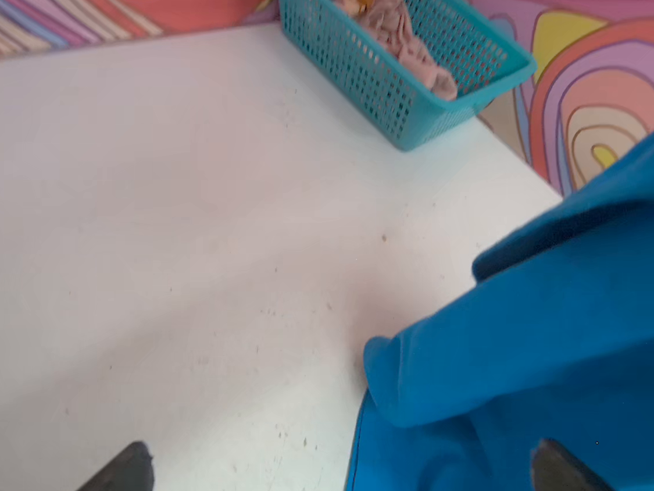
**Work out how far the surface at [215, 60] is from the camera's viewpoint.
Options: 15.6 centimetres | 28.7 centimetres | 52.9 centimetres | 97.4 centimetres**
52.9 centimetres

**Which has the larger distance to the camera, the surface at [5, 320] or the surface at [81, 81]?
Options: the surface at [5, 320] | the surface at [81, 81]**
the surface at [81, 81]

**Tell me the distance from the viewpoint to the surface at [306, 421].
Options: 67.2 centimetres | 144.1 centimetres | 31.4 centimetres**
31.4 centimetres

**What's the z-distance of the surface at [267, 487] from the camera?
Options: 28.3 centimetres | 16.6 centimetres**
28.3 centimetres

